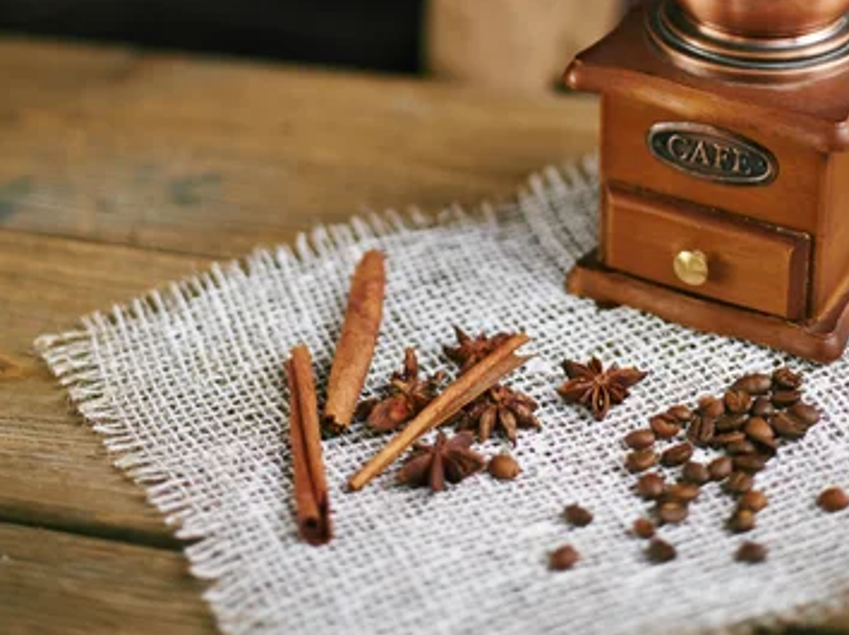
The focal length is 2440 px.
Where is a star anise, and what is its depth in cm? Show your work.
Pixel: (598, 384)
Opposite edges: (562, 384), (646, 375)
Apparent size = √((646 - 562)² + (384 - 375)²) = 84 px
Real size ≈ 3.0 cm
Depth = focal length × real size / apparent size = 2440 × 3.0 / 84 = 87.1 cm
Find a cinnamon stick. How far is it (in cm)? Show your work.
Pixel: (308, 449)
Opposite edges: (298, 346), (315, 542)
Apparent size = √((315 - 298)² + (542 - 346)²) = 197 px
Real size ≈ 6.7 cm
Depth = focal length × real size / apparent size = 2440 × 6.7 / 197 = 83.0 cm
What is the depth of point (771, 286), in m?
0.89
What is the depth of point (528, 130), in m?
1.07
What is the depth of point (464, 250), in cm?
96.1
